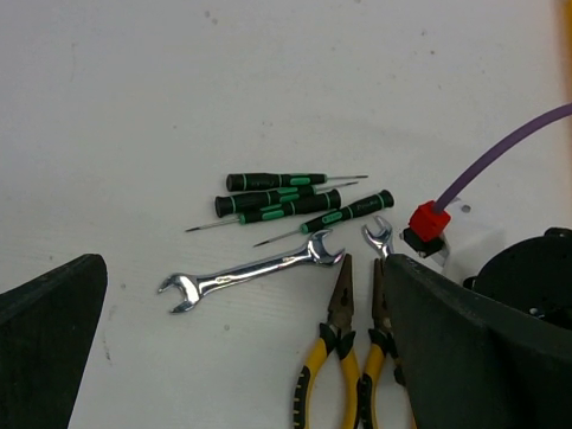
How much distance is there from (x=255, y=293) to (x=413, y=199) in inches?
7.66

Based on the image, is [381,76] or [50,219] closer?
[50,219]

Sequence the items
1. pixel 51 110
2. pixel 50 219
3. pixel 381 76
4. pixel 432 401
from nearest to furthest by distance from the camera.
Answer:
pixel 432 401, pixel 50 219, pixel 51 110, pixel 381 76

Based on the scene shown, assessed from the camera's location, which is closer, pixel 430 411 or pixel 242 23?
pixel 430 411

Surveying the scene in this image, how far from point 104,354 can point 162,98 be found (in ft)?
0.764

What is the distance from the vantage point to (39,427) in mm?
104

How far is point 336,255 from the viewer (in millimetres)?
431

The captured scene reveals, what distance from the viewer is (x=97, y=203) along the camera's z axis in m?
0.382

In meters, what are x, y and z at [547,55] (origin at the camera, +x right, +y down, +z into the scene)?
(0.338, -0.206, 0.610)

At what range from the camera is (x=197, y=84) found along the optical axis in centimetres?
44.5

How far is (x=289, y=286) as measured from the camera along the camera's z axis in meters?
0.411

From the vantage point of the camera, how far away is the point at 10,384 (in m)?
0.092

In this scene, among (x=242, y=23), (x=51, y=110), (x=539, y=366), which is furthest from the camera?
(x=242, y=23)

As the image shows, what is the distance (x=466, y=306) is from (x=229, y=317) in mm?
308

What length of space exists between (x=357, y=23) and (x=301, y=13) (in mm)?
67

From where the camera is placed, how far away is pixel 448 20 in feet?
1.889

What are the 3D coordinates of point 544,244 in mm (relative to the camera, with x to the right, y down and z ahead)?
(124, 15, 229)

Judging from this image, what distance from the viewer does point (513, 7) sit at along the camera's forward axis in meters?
0.620

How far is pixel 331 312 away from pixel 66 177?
25.6cm

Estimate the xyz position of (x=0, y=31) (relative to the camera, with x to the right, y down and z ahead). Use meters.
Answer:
(-0.259, -0.166, 0.402)

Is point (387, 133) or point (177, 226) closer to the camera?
point (177, 226)

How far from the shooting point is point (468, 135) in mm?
528

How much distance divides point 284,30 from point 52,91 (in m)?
0.245
